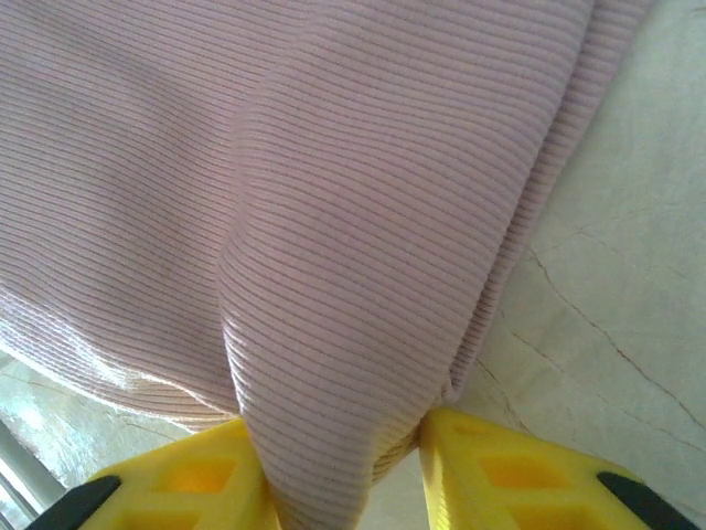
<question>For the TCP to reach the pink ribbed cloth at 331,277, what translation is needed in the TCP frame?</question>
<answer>0.4 centimeters to the left, 3.8 centimeters up, 0.2 centimeters back</answer>
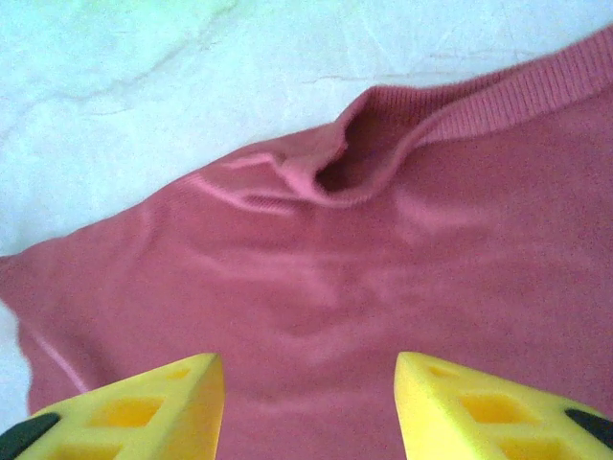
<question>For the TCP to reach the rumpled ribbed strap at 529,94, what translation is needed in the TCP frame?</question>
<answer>7.7 centimeters to the right, 5.8 centimeters up, 7.0 centimeters forward</answer>
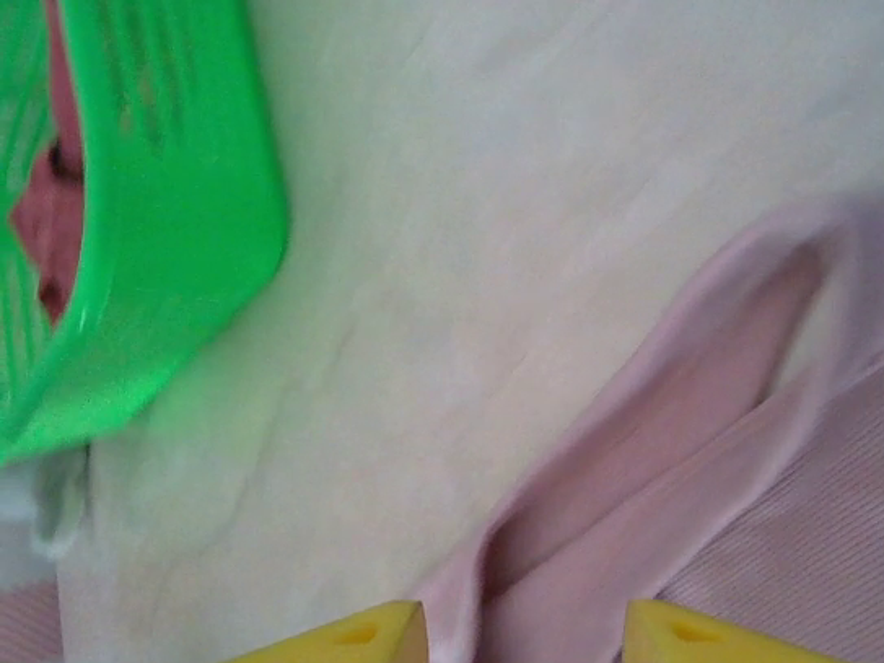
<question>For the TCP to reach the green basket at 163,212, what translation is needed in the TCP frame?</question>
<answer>15.0 centimeters to the left, 2.3 centimeters up, 20.4 centimeters forward</answer>
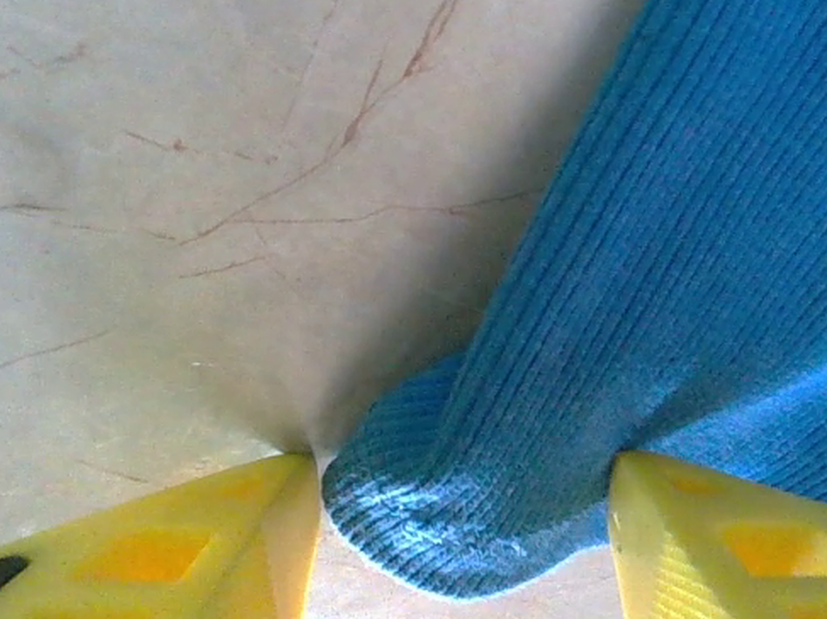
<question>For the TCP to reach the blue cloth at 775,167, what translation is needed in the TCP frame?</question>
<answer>3.4 centimeters to the right, 4.7 centimeters up, 0.1 centimeters forward</answer>
